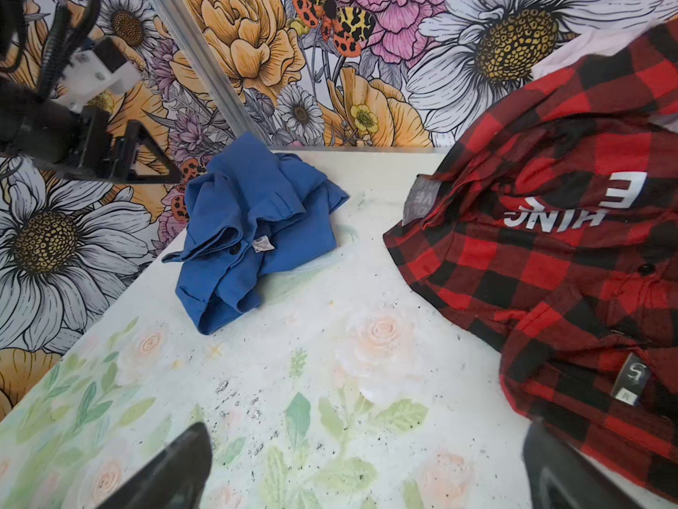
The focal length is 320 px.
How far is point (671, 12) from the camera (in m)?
0.333
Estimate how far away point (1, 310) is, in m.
0.521
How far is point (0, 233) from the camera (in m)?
0.506
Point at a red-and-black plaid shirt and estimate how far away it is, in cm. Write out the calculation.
Location: (609, 278)
Edges: (605, 31), (605, 465)
Size in pixels = 465 - 31 = 434 px
Actual size ~ 38.8 cm
Depth = focal length * actual size / size in pixels = 320 * 38.8 / 434 = 28.6 cm
